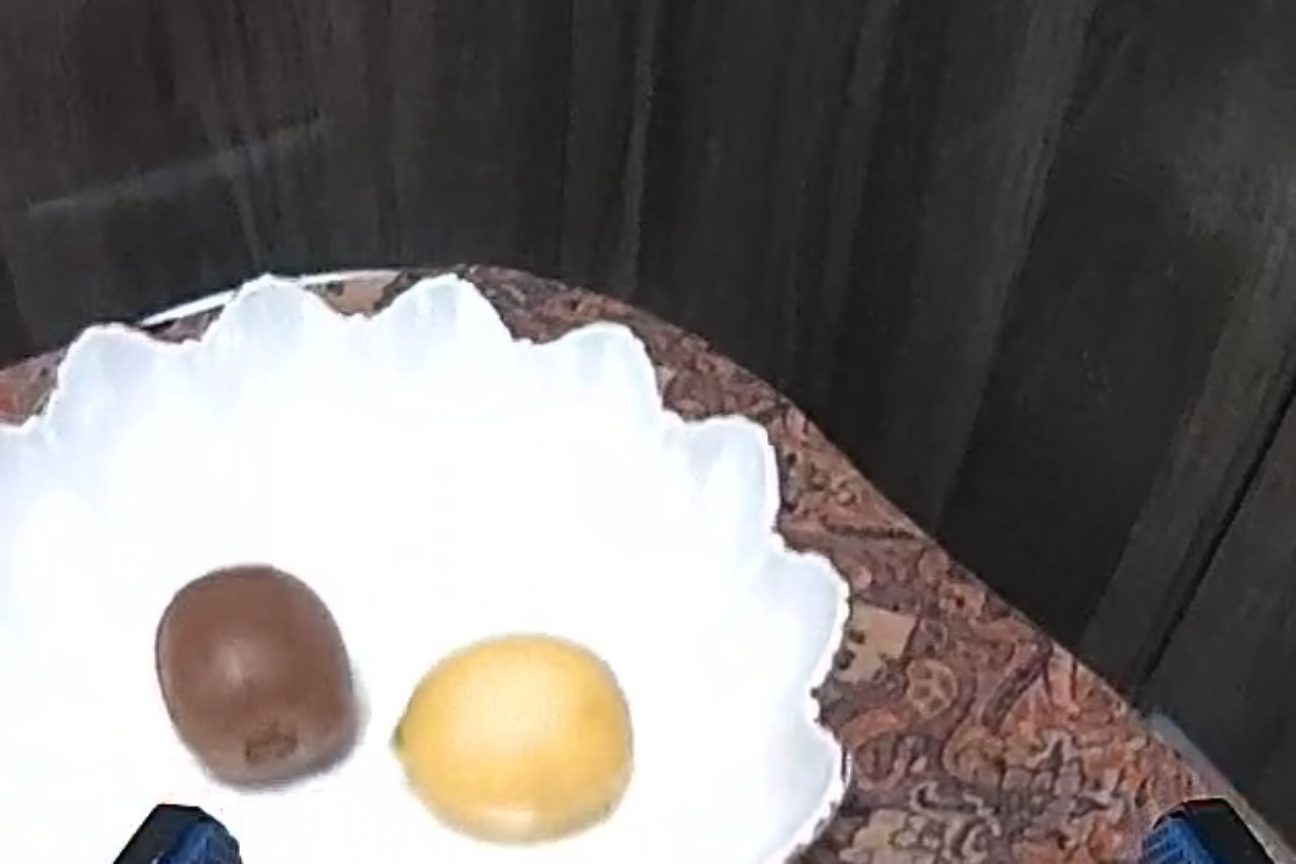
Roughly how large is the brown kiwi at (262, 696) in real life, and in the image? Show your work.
Real size ≈ 6.3 cm
Edge pixels: (220, 570), (291, 781)
Size in the image = √((291 - 220)² + (781 - 570)²) = 223 px
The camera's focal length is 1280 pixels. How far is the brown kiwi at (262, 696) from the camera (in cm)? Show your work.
Depth = focal length × real size / size in the image = 1280 × 6.3 / 223 = 36.2 cm
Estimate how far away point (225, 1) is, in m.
0.502
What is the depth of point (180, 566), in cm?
39.6
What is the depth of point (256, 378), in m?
0.418
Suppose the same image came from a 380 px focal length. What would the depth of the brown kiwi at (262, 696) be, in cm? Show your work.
Depth = focal length × real size / size in the image = 380 × 6.3 / 223 = 10.7 cm
